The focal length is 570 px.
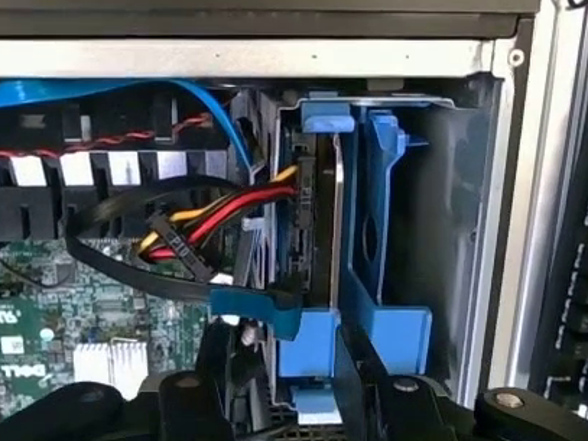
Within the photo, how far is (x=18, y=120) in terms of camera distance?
0.733ft

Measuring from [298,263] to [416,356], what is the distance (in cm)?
5.8

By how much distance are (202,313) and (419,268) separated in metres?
0.155

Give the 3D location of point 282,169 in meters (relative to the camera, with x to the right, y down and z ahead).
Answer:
(-0.004, -0.018, 0.201)

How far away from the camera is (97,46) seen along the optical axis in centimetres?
15.6

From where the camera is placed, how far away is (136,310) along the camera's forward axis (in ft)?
1.139

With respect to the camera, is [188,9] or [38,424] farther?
[188,9]

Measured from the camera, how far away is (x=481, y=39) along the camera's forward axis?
0.570 feet

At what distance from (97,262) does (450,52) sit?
0.126m

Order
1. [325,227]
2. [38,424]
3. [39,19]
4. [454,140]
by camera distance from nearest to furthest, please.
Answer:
[38,424] → [39,19] → [325,227] → [454,140]

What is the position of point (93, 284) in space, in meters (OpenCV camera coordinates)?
(-0.122, 0.039, 0.338)

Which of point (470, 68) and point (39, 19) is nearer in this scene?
point (39, 19)

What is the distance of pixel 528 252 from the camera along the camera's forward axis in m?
0.401

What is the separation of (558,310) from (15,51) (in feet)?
1.201

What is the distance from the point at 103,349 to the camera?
343mm

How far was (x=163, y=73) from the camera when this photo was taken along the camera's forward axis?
6.36 inches

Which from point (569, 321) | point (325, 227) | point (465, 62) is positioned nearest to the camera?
point (465, 62)

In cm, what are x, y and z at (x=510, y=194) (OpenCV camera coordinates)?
(7.0, -0.9, 19.2)

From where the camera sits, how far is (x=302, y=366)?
214 mm

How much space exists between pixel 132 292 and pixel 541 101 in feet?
0.924

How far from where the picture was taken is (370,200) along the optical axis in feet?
0.789

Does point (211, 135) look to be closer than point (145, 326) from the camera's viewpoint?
Yes
